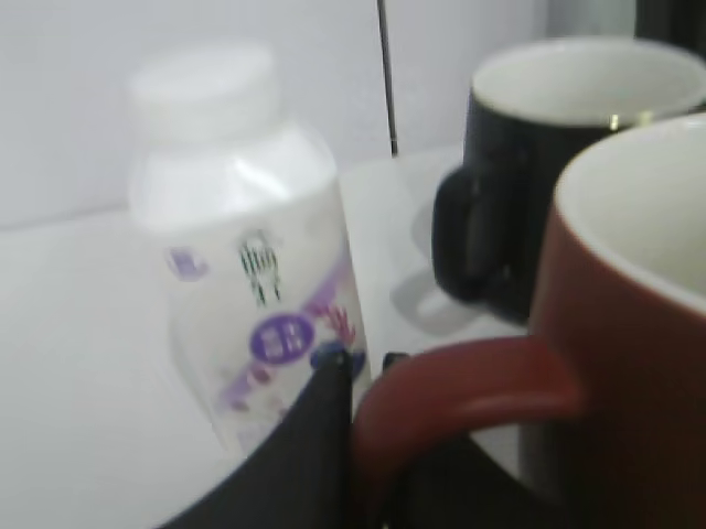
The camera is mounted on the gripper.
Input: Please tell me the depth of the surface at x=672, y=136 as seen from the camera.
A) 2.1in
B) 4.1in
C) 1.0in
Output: B
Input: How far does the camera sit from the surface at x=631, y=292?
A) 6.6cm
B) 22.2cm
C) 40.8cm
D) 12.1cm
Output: A
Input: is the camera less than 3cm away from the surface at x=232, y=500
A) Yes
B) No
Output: B
